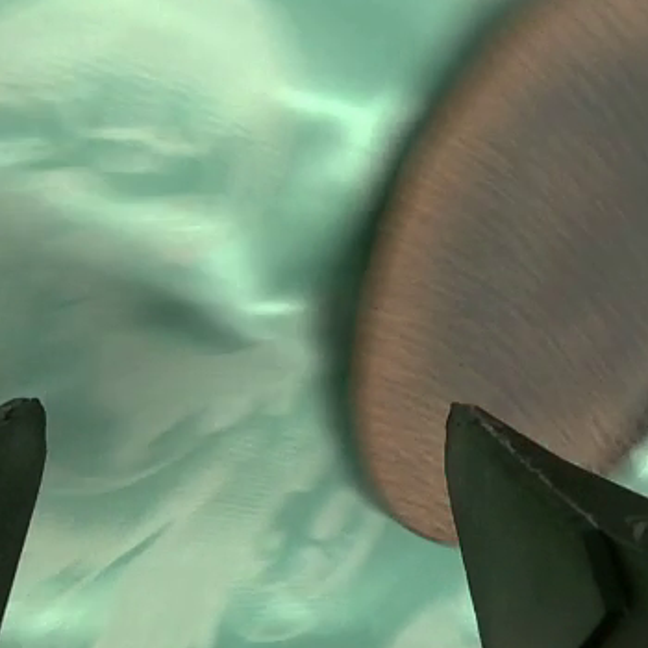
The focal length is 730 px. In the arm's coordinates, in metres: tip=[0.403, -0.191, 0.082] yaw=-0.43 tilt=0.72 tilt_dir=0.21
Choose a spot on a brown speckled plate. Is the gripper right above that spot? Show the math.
Brown speckled plate: at (580, 213)
Where the gripper would land: (115, 311)
Gap right in the picture ≈ 0.181 m
Gap up in the picture ≈ -0.002 m
Picture right, in the arm's axes = (cos(yaw), sin(yaw)) = (cos(-0.43), sin(-0.43)) = (0.909, -0.417)
Picture up, in the arm's axes = (-sin(yaw), cos(yaw)) = (0.417, 0.909)
Move = gap right · picture right + gap up · picture up = 0.181 · (0.909, -0.417) + (-0.002) · (0.417, 0.909) = (0.164, -0.077) m
New position = tip + move = (0.403, -0.191) + (0.164, -0.077) = (0.567, -0.268) m
Distance to move = √(0.164² + (-0.077)²) = 0.181 m
Lined up (within 0.02 m)? 0.181 ≥ 0.02, so no
